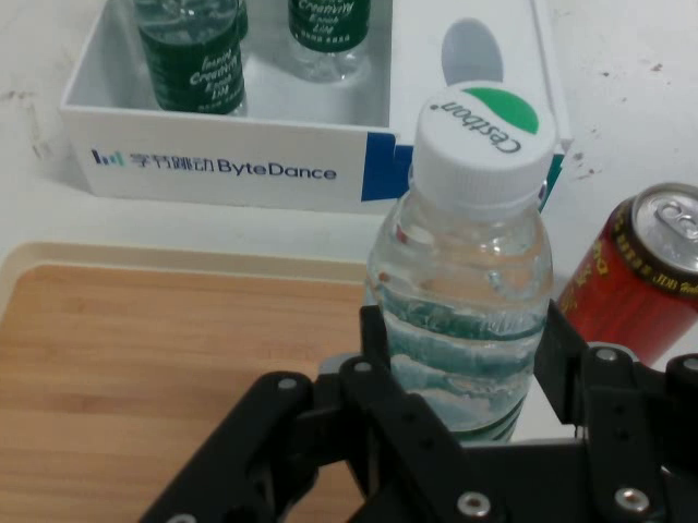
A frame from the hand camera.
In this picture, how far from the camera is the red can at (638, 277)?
Approx. 0.314 metres
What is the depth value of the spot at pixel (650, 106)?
Approx. 0.523 metres
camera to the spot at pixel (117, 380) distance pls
Approx. 0.370 metres
